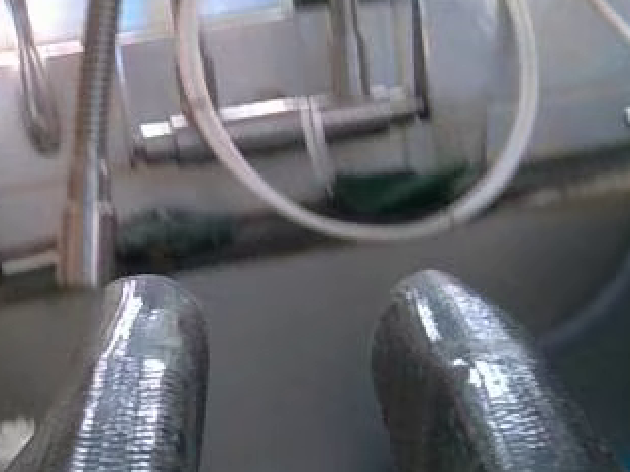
What depth does the camera see the spot at pixel 602,464 at in cm?
=> about 6.7 cm
How far off is the spot at pixel 449,392 from whoever took this picture in cm?
=> about 7.5 cm
Say whether the spot at pixel 99,23 is located less than 40 cm from the camera that shot this.
=> yes
the depth at the spot at pixel 489,188 in cm?
=> about 52.0 cm
What distance is there between the spot at pixel 602,464 and the spot at pixel 489,188 in cm?
=> about 46.3 cm
From the camera, how far is the spot at pixel 5,93 in cm?
=> about 49.3 cm
